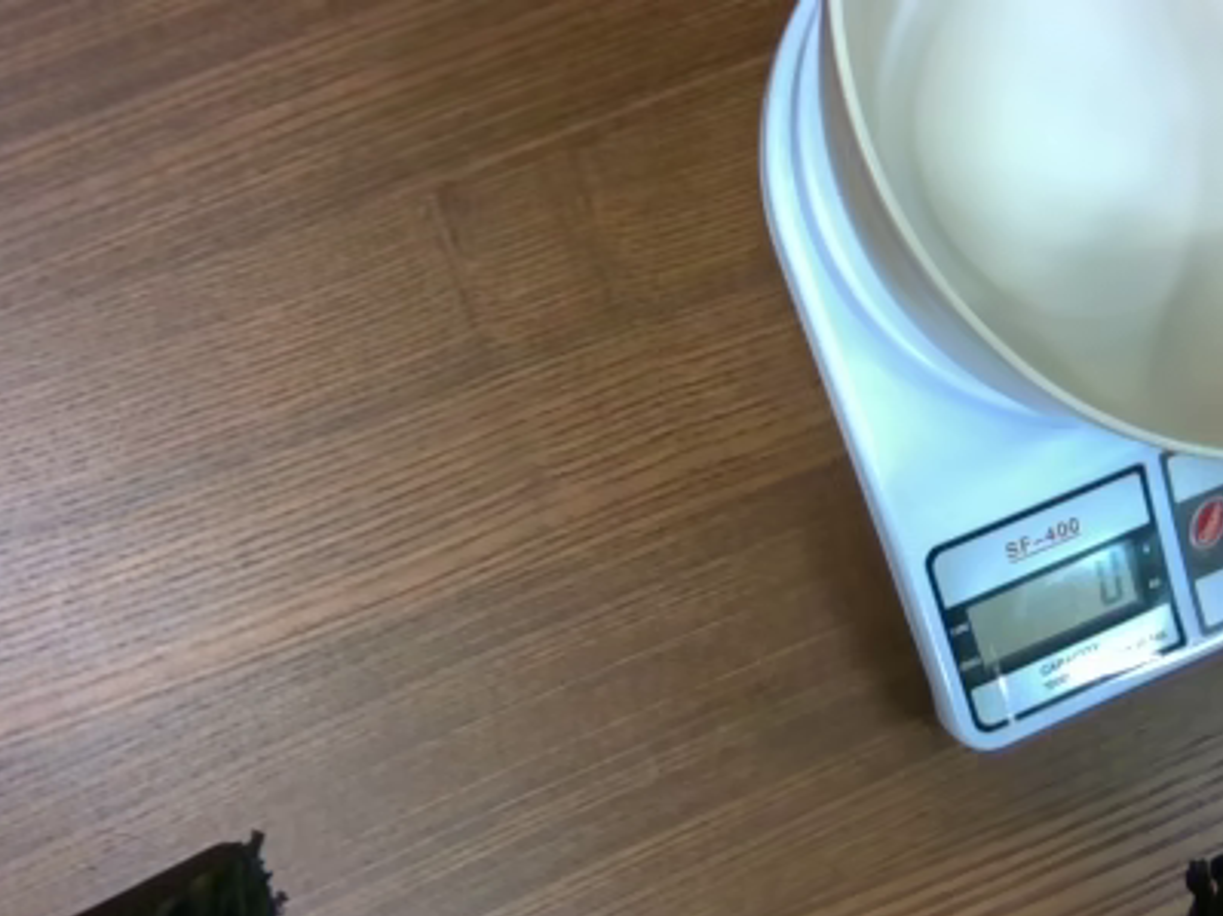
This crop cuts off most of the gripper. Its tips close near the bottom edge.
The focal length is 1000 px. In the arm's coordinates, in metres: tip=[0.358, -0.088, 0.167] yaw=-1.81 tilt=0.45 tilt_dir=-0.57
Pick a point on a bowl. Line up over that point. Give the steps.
Bowl: at (1218, 185)
Spot straight below the gripper: (654, 655)
Offset right in the picture ~ 0.141 m
Offset up in the picture ~ 0.124 m
Picture right, in the arm's axes = (cos(yaw), sin(yaw)) = (cos(-1.81), sin(-1.81)) = (-0.237, -0.972)
Picture up, in the arm's axes = (-sin(yaw), cos(yaw)) = (0.972, -0.237)
Move = offset right * picture right + offset up * picture up = 0.141 * (-0.237, -0.972) + 0.124 * (0.972, -0.237) = (0.087, -0.166) m
New position = tip + move = (0.358, -0.088) + (0.087, -0.166) = (0.445, -0.254) m
Length of the move = sqrt(0.087**2 + (-0.166)**2) = 0.187 m
Lined up before moving (within 0.02 m)? 0.187 >= 0.02, so no
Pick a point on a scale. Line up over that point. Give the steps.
Scale: at (1003, 491)
Spot straight below the gripper: (654, 655)
Offset right in the picture ~ 0.091 m
Offset up in the picture ~ 0.046 m
Picture right, in the arm's axes = (cos(yaw), sin(yaw)) = (cos(-1.81), sin(-1.81)) = (-0.237, -0.972)
Picture up, in the arm's axes = (-sin(yaw), cos(yaw)) = (0.972, -0.237)
Move = offset right * picture right + offset up * picture up = 0.091 * (-0.237, -0.972) + 0.046 * (0.972, -0.237) = (0.023, -0.099) m
New position = tip + move = (0.358, -0.088) + (0.023, -0.099) = (0.381, -0.187) m
Length of the move = sqrt(0.023**2 + (-0.099)**2) = 0.102 m
Lined up before moving (within 0.02 m)? 0.102 >= 0.02, so no
